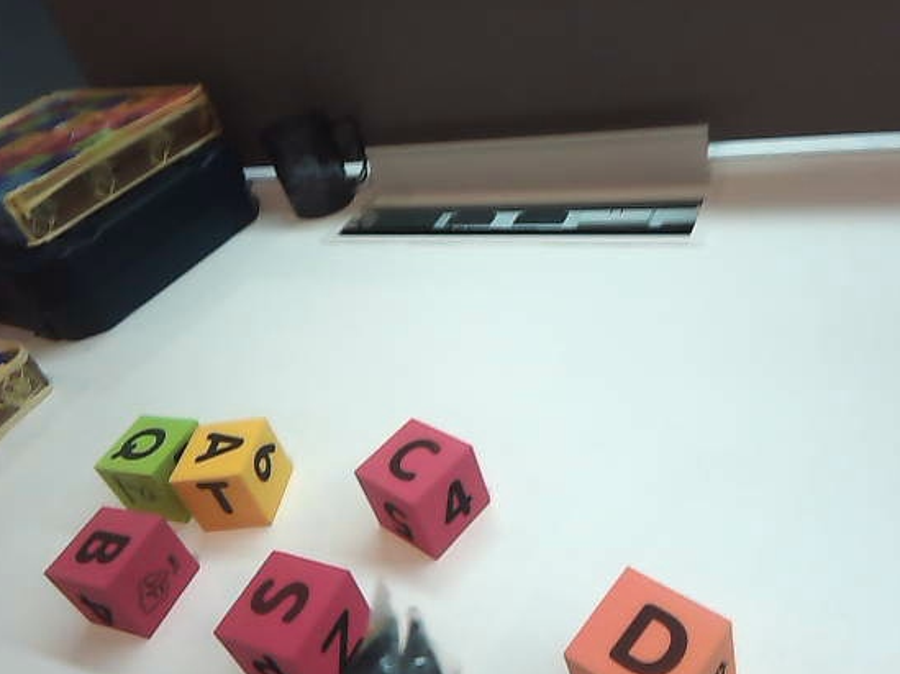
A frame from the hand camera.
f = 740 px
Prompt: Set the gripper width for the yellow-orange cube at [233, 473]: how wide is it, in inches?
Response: My estimate is 3.0 inches.

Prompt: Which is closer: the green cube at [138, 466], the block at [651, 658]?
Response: Should be the block.

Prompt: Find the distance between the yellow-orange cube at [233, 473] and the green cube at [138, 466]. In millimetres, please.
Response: Roughly 76 millimetres.

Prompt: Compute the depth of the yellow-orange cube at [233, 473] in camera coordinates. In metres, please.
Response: Around 0.457 metres.

